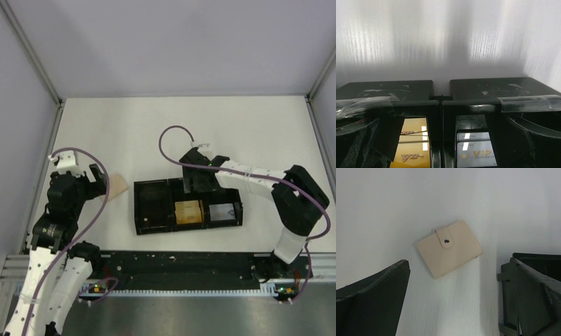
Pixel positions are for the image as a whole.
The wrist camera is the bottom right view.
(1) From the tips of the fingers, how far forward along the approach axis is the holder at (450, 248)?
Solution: 12.4 centimeters ahead.
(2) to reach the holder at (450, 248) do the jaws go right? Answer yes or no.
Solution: no
